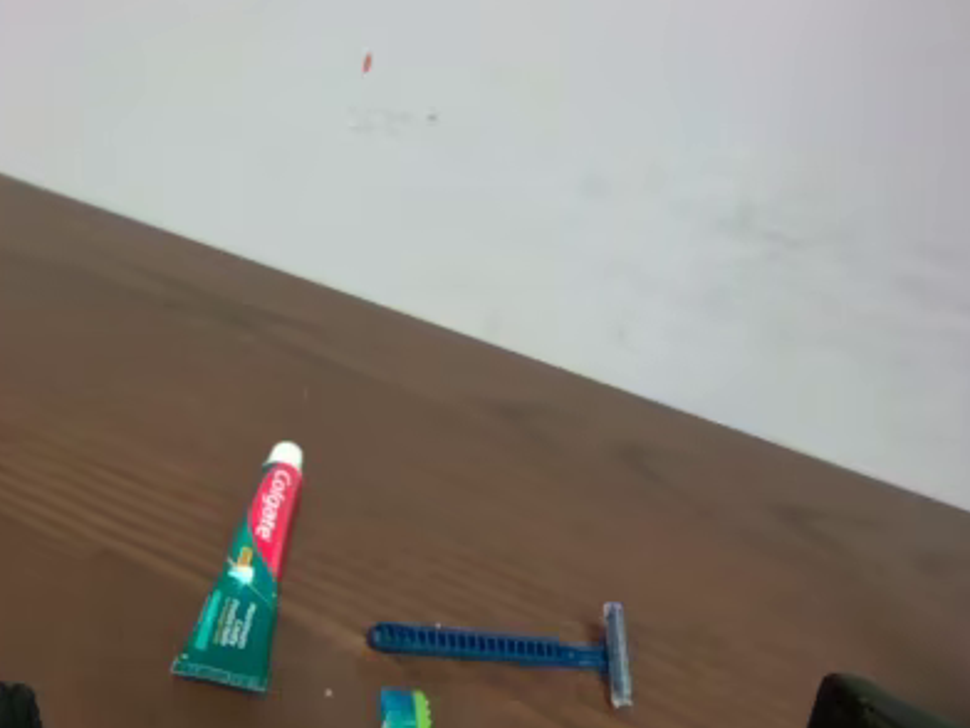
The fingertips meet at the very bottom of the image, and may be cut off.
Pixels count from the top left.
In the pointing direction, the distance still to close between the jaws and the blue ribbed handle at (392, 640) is 19.0 centimeters.
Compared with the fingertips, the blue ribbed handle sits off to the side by 0.6 centimeters left.
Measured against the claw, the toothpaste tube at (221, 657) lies left.
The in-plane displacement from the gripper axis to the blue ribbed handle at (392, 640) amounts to 0.6 centimeters left and 14.9 centimeters down.
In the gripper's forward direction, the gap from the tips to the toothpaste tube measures 15.9 centimeters.
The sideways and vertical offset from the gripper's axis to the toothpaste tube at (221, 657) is 6.8 centimeters left and 13.1 centimeters down.
